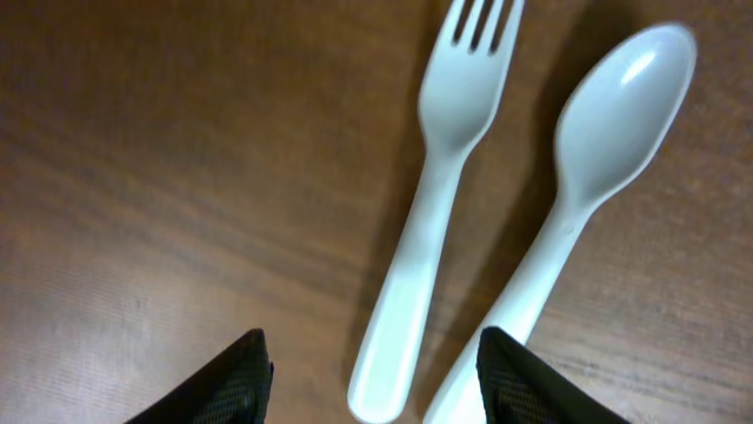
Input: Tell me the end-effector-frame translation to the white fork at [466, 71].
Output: Right 1.1 inches; up 2.3 inches; forward 2.4 inches
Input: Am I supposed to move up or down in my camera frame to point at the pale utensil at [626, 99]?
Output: Up
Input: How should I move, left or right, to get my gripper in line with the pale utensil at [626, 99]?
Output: Right
